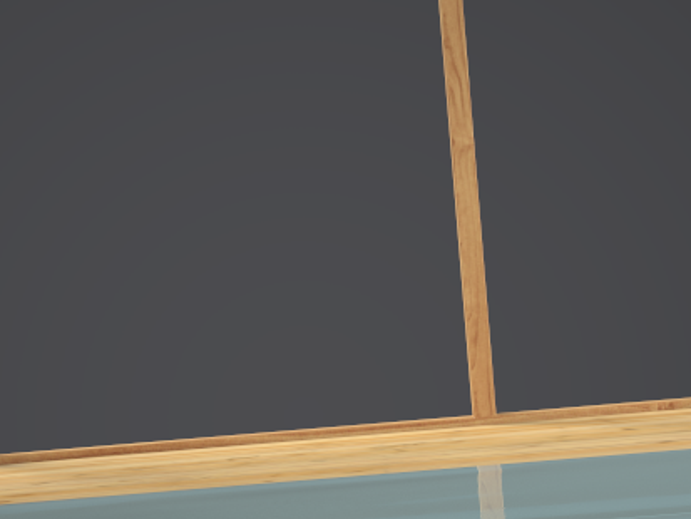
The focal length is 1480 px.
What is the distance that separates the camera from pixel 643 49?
5.42 meters

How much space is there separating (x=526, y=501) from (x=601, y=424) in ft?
5.67

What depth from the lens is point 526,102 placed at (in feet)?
17.8

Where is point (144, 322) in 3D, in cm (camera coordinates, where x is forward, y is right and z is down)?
(541, -74, 23)

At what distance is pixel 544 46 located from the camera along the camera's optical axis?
543cm

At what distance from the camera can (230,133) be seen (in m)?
5.43

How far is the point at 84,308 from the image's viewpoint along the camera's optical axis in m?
5.41

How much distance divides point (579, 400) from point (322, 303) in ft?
3.28

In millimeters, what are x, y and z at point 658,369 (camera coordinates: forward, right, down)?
(5391, 1132, 399)

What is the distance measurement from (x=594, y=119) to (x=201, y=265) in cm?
152

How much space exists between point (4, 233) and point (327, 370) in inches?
50.6

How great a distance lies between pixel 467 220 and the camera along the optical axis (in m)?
5.39

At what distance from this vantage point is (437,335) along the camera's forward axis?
540 cm

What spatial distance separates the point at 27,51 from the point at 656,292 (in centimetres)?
245

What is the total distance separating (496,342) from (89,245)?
1.53m

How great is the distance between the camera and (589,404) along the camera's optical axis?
17.7 feet

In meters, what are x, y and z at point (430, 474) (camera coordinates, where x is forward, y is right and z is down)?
(4.02, 0.23, 0.59)

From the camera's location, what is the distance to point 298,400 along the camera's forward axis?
5395 millimetres
